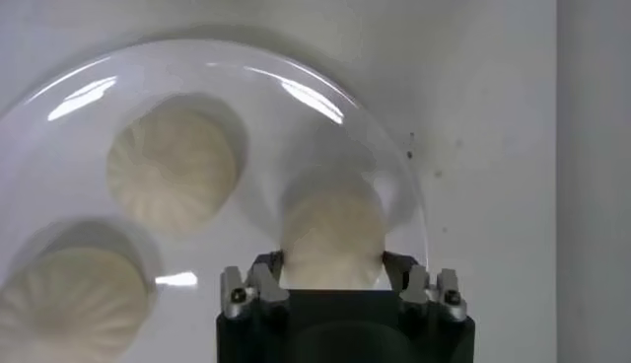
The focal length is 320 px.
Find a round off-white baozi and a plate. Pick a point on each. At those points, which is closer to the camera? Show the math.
Round off-white baozi: at (172, 166), depth ≈ 20.9 cm
Plate: at (301, 128), depth ≈ 24.0 cm
Depths: 20.9 < 24.0
Closer to the camera: round off-white baozi
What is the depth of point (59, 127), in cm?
20.3
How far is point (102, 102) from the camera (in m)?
0.21
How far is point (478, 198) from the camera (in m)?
0.28
